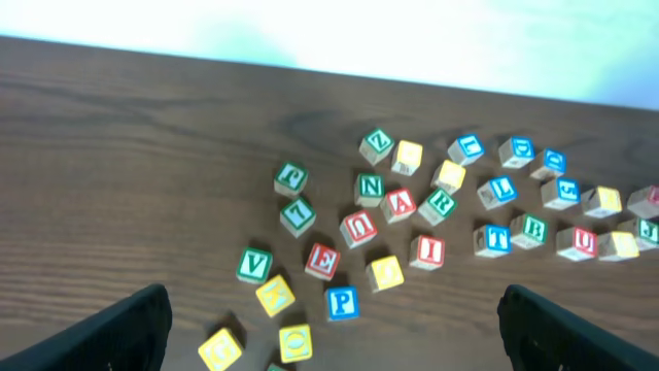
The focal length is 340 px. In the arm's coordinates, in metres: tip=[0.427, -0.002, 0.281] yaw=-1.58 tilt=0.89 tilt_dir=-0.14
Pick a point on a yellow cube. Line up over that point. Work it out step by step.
Yellow cube: pixel (275, 295)
Spot straight below the gripper: (289, 328)
Offset right in the picture ≈ -0.016 m
Offset up in the picture ≈ 0.031 m
Picture right, in the arm's axes = (cos(yaw), sin(yaw)) = (cos(-1.58), sin(-1.58)) = (-0.009, -1.000)
Picture up, in the arm's axes = (-sin(yaw), cos(yaw)) = (1.000, -0.009)
Move = offset right × picture right + offset up × picture up = -0.016 × (-0.009, -1.000) + 0.031 × (1.000, -0.009) = (0.031, 0.016) m
Target = tip + move = (0.427, -0.002) + (0.031, 0.016) = (0.458, 0.014) m
Length of the move = √(0.031² + 0.016²) = 0.035 m
Lined up already (within 0.02 m)? 0.035 ≥ 0.02, so no
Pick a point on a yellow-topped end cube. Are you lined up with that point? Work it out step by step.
Yellow-topped end cube: pixel (296, 345)
Spot straight below the gripper: (289, 328)
Offset right in the picture ≈ 0.007 m
Offset up in the picture ≈ -0.016 m
Picture right, in the arm's axes = (cos(yaw), sin(yaw)) = (cos(-1.58), sin(-1.58)) = (-0.009, -1.000)
Picture up, in the arm's axes = (-sin(yaw), cos(yaw)) = (1.000, -0.009)
Move = offset right × picture right + offset up × picture up = 0.007 × (-0.009, -1.000) + (-0.016) × (1.000, -0.009) = (-0.016, -0.007) m
Target = tip + move = (0.427, -0.002) + (-0.016, -0.007) = (0.411, -0.009) m
Length of the move = √((-0.016)² + (-0.007)²) = 0.017 m
Lined up (within 0.02 m)? 0.017 < 0.02, so yes
